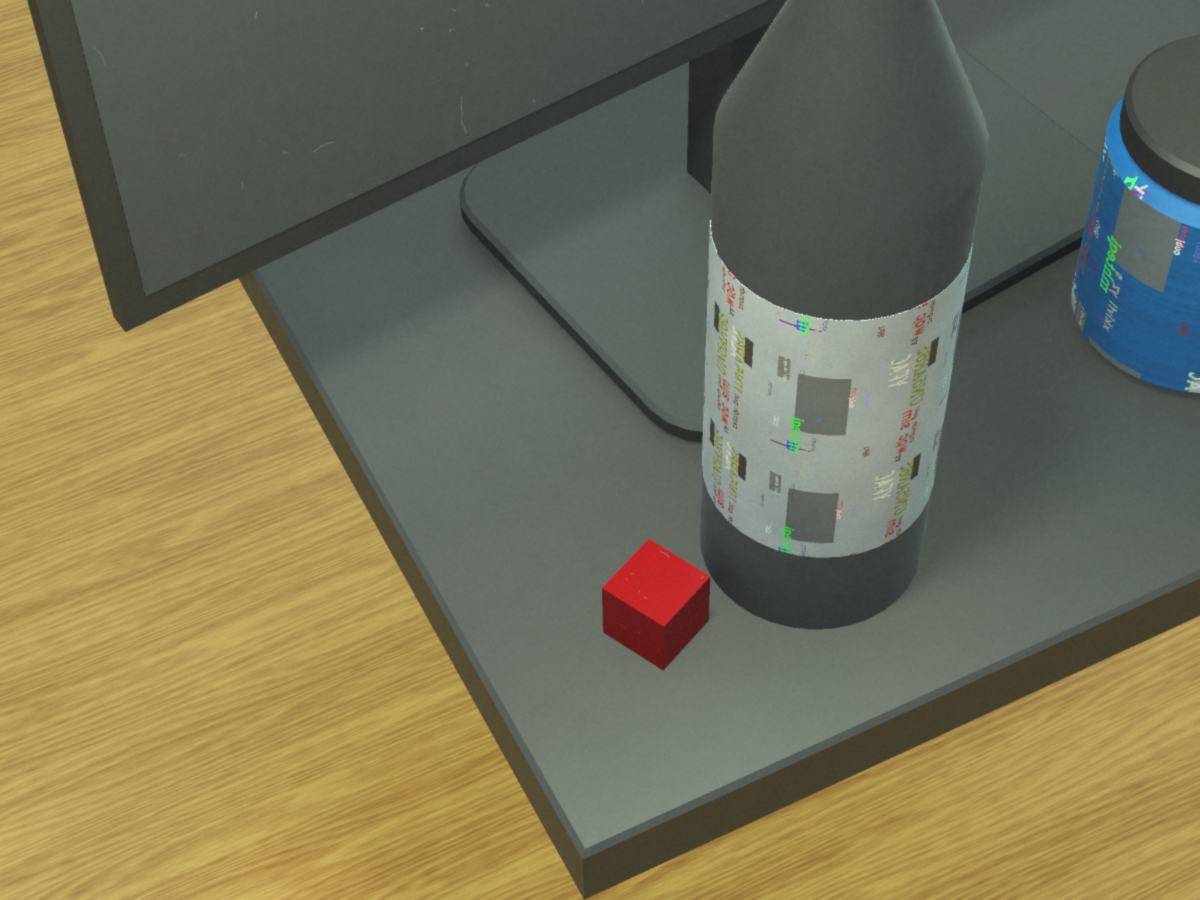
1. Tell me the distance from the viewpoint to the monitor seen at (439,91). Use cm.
From the look of it, the monitor seen at (439,91) is 68.5 centimeters from the camera.
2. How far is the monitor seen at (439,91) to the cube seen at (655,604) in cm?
Taking depth into account, the monitor seen at (439,91) and the cube seen at (655,604) are 17.7 centimeters apart.
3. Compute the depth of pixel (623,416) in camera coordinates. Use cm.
The range from the camera to pixel (623,416) is 78.1 centimeters.
